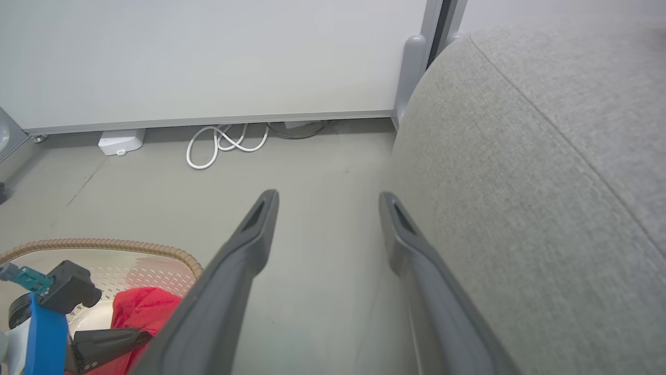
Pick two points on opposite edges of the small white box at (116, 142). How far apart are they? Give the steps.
Real size: about 10.1 cm
Endpoints: (98, 144), (142, 141)
Size in pixels = sqrt((142 - 98)^2 + (144 - 141)^2) = 44 px
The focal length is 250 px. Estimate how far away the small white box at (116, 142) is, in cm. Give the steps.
Distance from the camera = focal length * real size / size in pixels = 250 * 10.1 / 44 = 57.4 cm
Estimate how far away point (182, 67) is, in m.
0.489
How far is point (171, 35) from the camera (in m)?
0.446
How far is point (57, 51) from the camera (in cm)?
44.8
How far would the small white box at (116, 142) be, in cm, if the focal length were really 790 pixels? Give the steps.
Distance from the camera = focal length * real size / size in pixels = 790 * 10.1 / 44 = 181.3 cm
